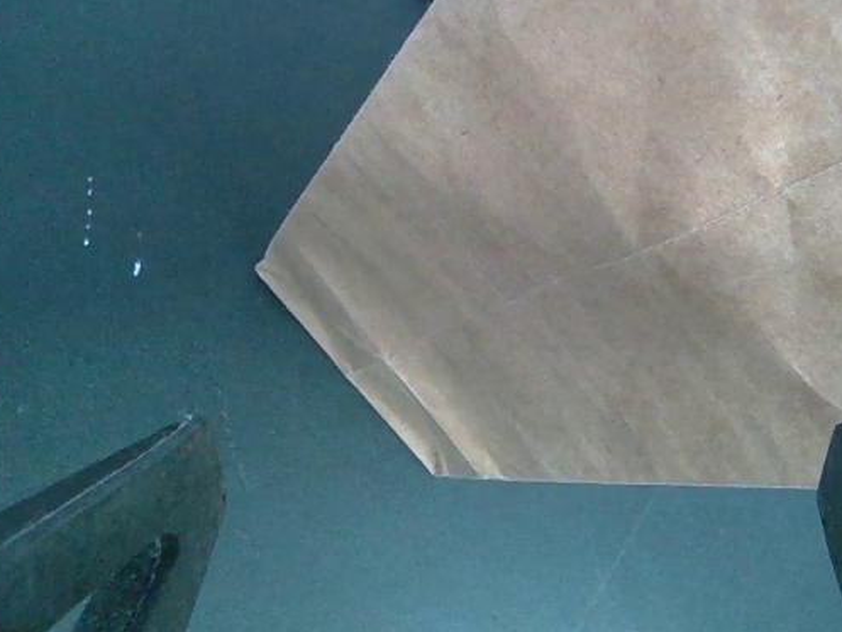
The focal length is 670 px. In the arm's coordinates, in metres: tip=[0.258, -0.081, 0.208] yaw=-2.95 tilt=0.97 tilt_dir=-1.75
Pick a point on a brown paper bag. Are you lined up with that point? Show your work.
Brown paper bag: at (692, 192)
Where the gripper would land if lowered straight down: (284, 509)
Offset right in the image ≈ 0.022 m
Offset up in the image ≈ 0.043 m
Image right, in the arm's axes = (cos(yaw), sin(yaw)) = (cos(-2.95), sin(-2.95)) = (-0.982, -0.190)
Image up, in the arm's axes = (-sin(yaw), cos(yaw)) = (0.190, -0.982)
Move = offset right · image right + offset up · image up = 0.022 · (-0.982, -0.190) + 0.043 · (0.190, -0.982) = (-0.013, -0.046) m
Goal = tip + move = (0.258, -0.081) + (-0.013, -0.046) = (0.245, -0.127) m
Length of the move = √((-0.013)² + (-0.046)²) = 0.048 m
Lined up (within 0.02 m)? 0.048 ≥ 0.02, so no
